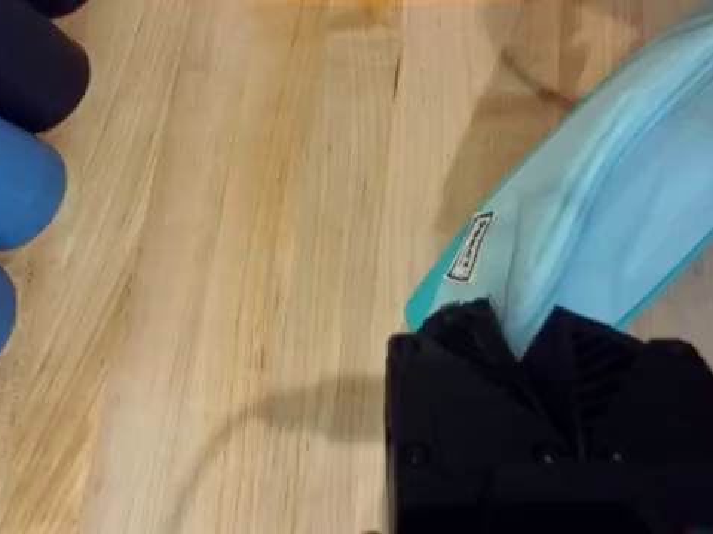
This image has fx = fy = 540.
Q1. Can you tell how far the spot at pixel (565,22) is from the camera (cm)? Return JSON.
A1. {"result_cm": 30.4}

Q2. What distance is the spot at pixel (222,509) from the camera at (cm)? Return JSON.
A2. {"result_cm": 26.2}

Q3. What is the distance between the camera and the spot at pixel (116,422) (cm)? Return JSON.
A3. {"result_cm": 28.3}

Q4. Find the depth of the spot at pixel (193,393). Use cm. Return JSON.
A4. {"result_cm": 28.0}

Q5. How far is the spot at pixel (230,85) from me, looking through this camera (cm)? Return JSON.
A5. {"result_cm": 33.1}

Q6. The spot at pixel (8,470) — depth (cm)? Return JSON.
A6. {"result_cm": 28.6}

